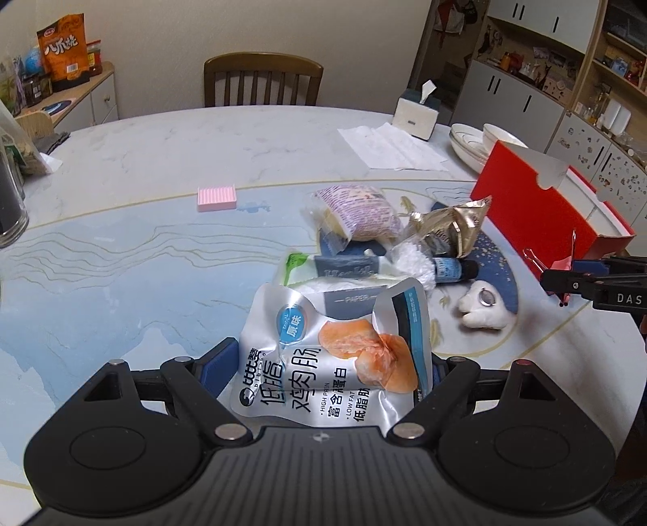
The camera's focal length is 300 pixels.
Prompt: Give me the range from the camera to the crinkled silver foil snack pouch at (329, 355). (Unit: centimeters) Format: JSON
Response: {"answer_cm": 12.5}

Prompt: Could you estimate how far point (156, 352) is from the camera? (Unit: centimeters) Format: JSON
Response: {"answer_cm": 19.2}

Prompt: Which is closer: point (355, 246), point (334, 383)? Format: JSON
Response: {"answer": "point (334, 383)"}

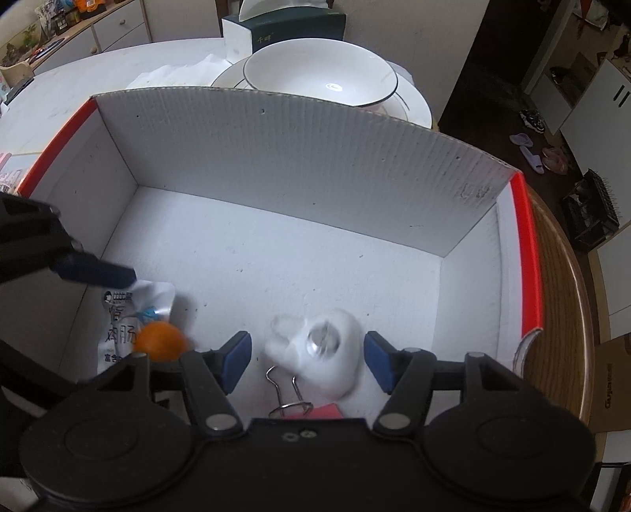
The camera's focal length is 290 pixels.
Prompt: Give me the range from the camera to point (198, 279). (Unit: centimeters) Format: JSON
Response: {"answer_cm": 20.0}

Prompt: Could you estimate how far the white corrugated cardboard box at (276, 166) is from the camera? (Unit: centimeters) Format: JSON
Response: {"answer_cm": 17.6}

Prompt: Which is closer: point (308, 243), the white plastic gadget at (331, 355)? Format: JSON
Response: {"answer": "white plastic gadget at (331, 355)"}

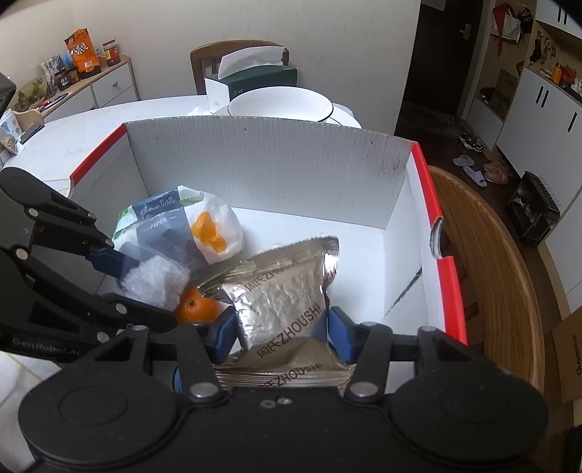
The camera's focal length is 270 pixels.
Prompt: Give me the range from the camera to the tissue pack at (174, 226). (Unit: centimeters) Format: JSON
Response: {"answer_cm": 18.8}

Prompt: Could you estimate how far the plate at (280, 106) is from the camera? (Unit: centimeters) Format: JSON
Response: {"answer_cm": 29.6}

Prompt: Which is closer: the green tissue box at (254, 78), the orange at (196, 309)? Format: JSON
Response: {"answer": "orange"}

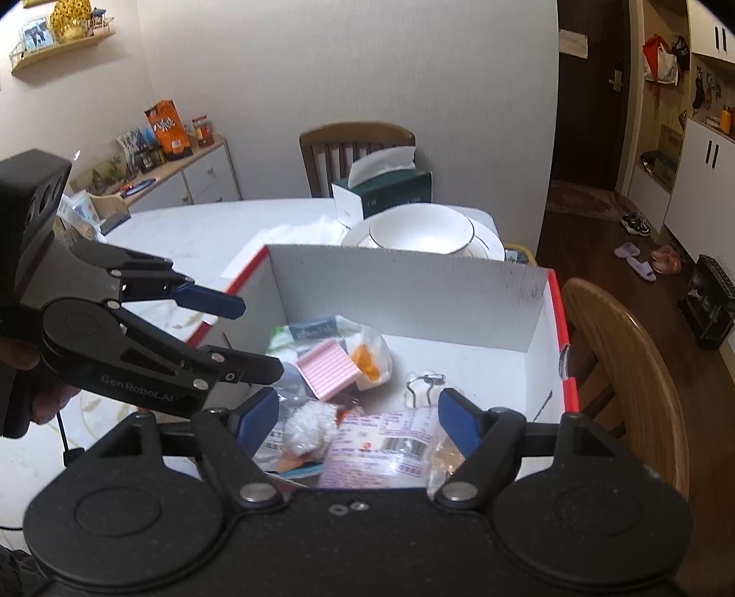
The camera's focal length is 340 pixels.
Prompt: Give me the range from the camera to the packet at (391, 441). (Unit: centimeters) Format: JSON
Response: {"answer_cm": 19.5}

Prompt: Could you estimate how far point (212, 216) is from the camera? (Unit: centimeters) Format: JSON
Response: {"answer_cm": 67.1}

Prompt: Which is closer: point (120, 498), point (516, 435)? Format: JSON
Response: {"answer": "point (120, 498)"}

